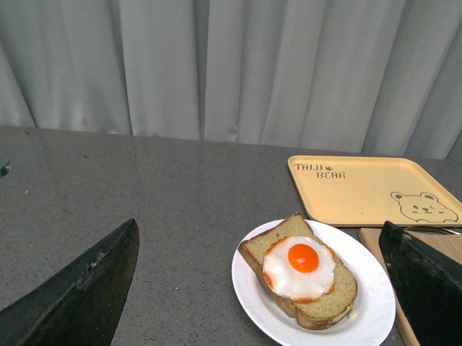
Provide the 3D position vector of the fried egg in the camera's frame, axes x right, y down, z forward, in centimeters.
(8.1, 10.6, 33.7)
